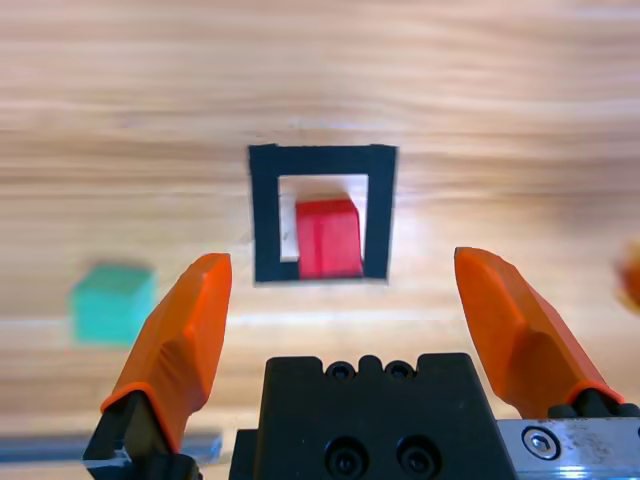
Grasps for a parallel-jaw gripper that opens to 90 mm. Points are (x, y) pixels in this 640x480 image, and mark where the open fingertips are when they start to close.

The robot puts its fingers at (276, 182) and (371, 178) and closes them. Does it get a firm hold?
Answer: No

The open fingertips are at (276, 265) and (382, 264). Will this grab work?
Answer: Yes

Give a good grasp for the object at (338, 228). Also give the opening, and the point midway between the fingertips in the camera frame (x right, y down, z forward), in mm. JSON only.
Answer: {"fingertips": [[282, 242], [372, 236]], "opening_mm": 65, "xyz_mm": [6, -2, 286]}

